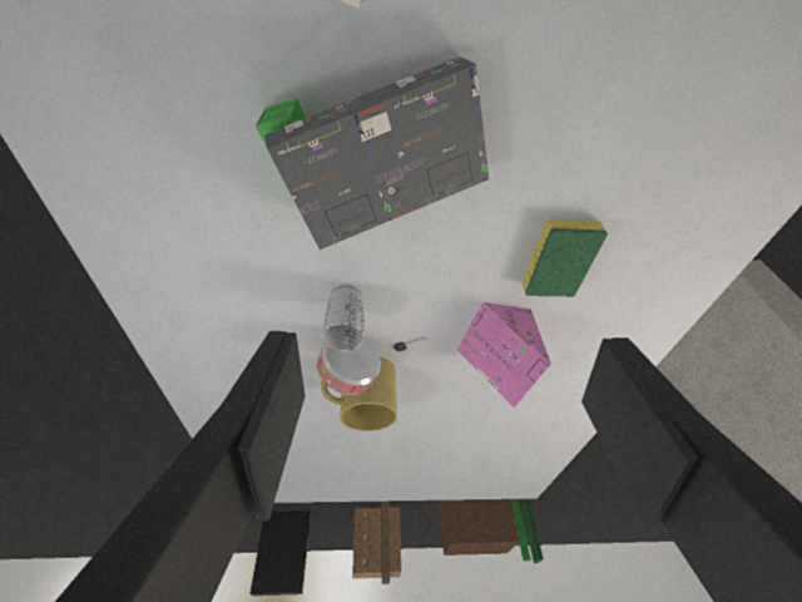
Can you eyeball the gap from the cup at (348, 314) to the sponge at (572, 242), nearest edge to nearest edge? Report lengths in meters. 0.205 m
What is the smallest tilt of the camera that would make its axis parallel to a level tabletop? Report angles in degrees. 44°
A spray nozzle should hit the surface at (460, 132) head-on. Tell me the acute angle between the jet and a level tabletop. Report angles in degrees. 74°
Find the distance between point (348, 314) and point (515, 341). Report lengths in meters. 0.222 m
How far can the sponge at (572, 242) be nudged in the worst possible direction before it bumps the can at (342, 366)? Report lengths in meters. 0.217 m
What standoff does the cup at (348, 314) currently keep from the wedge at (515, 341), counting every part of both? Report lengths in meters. 0.161 m
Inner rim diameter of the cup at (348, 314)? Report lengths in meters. 0.047 m
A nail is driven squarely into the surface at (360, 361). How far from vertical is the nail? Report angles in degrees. 90°
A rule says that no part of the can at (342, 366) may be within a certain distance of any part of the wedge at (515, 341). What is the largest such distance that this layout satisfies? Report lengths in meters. 0.125 m
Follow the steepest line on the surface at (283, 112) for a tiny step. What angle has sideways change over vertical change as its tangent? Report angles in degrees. 1°
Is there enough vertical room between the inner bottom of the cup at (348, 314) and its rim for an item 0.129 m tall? No
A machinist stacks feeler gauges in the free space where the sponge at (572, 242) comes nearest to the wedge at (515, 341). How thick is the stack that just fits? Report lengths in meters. 0.043 m
